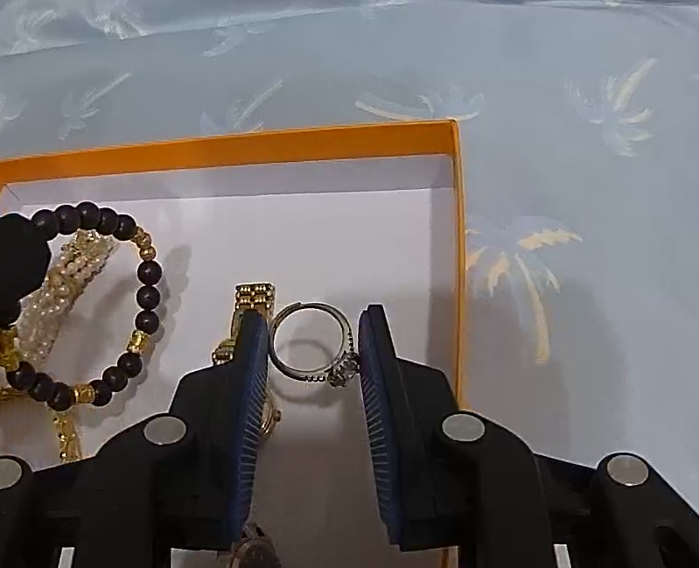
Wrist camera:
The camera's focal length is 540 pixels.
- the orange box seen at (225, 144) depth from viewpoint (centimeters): 17.7
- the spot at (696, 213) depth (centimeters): 15.5
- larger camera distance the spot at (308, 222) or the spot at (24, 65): spot at (24, 65)
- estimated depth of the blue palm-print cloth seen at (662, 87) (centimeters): 18.0
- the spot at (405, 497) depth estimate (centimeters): 7.4
